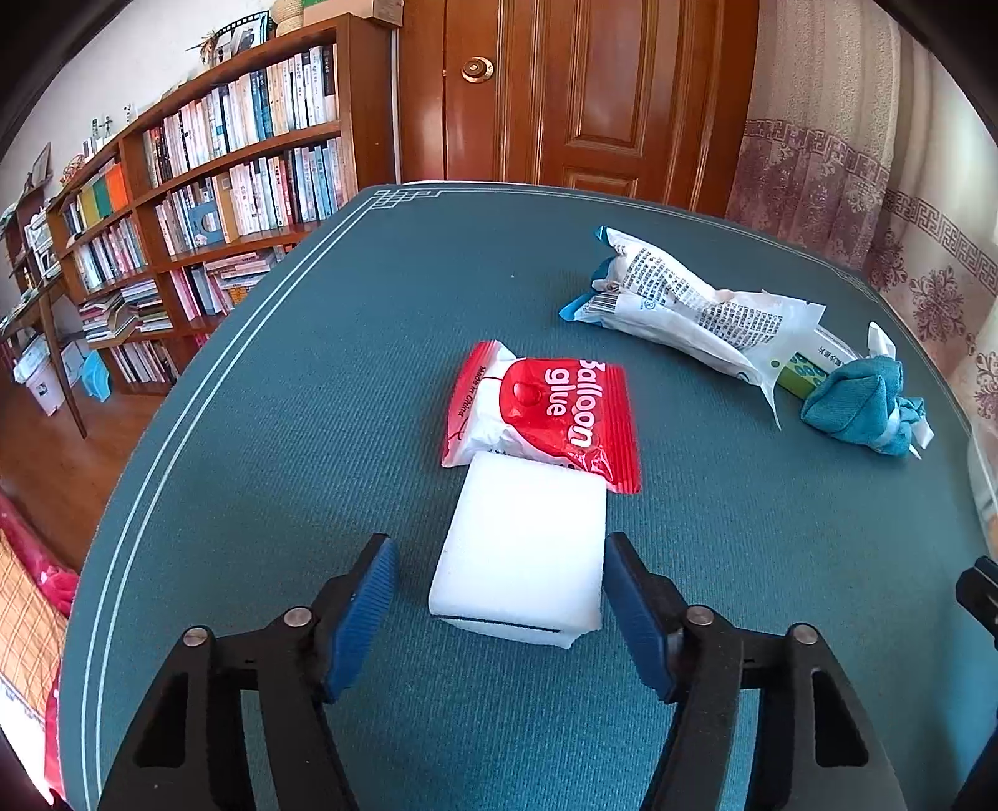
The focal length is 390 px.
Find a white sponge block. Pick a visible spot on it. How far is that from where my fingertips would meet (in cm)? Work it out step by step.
Where the fingertips would meet: at (501, 539), depth ≈ 13.1 cm
White sponge block: at (524, 537), depth ≈ 10.5 cm
Forward = object depth − fingertip depth = 10.5 − 13.1 = -2.6 cm
Right of the fingertips ≈ 0.7 cm
Down from the fingertips ≈ -0.7 cm
Straight-line distance = √(forward² + right² + down²) = √((-2.6)² + 0.7² + (-0.7)²) = 2.8 cm
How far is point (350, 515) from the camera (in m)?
0.137
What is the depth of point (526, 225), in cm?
30.8
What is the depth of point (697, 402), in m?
0.179
